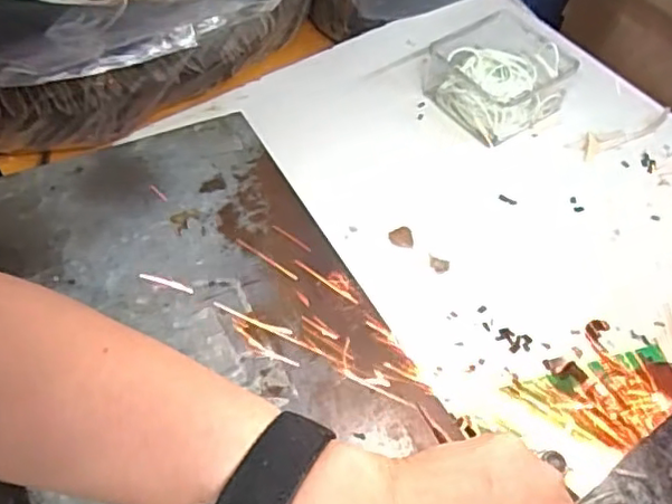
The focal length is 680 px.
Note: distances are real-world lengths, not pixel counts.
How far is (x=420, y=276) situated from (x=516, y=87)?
0.719 ft

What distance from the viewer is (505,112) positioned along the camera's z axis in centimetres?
59.2

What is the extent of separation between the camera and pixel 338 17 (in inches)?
29.28

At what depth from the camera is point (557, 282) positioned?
52.3 centimetres

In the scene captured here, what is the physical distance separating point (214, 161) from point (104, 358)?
1.083ft

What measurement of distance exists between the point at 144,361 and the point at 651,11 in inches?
63.90

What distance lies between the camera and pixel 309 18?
2.477 ft

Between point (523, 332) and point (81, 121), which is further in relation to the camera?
point (81, 121)

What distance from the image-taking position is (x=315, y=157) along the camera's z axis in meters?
0.58

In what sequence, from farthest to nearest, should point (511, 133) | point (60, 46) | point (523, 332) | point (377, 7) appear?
point (377, 7) → point (511, 133) → point (523, 332) → point (60, 46)

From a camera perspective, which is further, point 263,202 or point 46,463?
point 263,202

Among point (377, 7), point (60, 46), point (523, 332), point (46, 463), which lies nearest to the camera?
point (46, 463)

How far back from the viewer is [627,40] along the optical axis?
1662 mm

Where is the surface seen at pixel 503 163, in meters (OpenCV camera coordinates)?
(0.146, -0.077, 0.593)

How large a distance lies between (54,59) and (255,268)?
0.20m

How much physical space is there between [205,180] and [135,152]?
67mm

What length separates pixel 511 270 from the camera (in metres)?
0.53

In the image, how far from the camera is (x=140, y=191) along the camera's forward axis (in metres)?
0.54

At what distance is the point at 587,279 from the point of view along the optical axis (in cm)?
52.4

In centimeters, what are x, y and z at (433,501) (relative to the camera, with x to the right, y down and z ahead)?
(3.4, 8.8, 24.1)

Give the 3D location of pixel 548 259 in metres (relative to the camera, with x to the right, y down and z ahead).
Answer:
(0.167, 0.006, 0.536)

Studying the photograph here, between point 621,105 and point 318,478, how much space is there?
1.697 ft

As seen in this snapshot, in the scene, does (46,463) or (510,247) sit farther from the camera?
(510,247)
